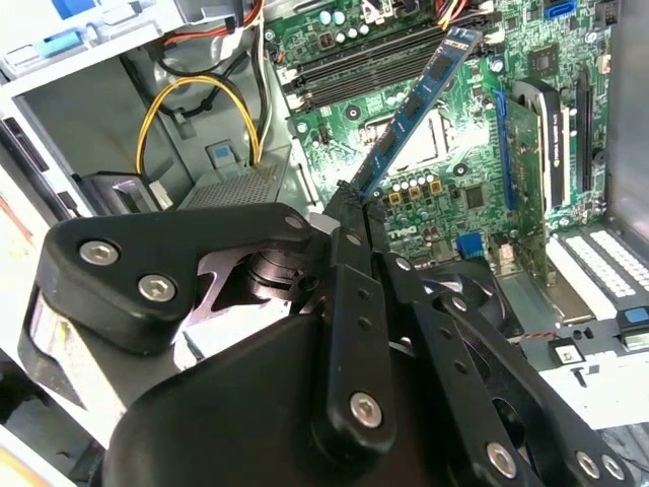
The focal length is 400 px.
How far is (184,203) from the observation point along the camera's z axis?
12.42 inches

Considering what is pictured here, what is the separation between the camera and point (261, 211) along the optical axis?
11.0 centimetres

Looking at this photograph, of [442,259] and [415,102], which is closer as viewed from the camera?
[415,102]

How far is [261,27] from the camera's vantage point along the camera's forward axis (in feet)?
0.920

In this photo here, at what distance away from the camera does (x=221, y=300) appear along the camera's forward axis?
0.338 ft

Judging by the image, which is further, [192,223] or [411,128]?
[411,128]

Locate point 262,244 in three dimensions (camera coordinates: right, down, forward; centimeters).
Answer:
(-1.5, 0.1, 10.2)

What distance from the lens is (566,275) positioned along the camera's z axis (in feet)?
1.075

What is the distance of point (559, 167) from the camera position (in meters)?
0.269

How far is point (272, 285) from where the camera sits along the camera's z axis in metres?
0.112

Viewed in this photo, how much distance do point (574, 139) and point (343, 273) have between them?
12.48 inches

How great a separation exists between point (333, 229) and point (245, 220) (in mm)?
35

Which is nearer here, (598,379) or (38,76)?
(38,76)

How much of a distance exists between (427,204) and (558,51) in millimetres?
150

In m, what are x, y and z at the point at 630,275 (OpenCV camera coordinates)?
(0.238, 0.026, 0.307)

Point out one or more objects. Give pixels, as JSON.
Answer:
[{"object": "looped yellow cable", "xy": [199, 79]}]

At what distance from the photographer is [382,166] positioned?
0.164 meters
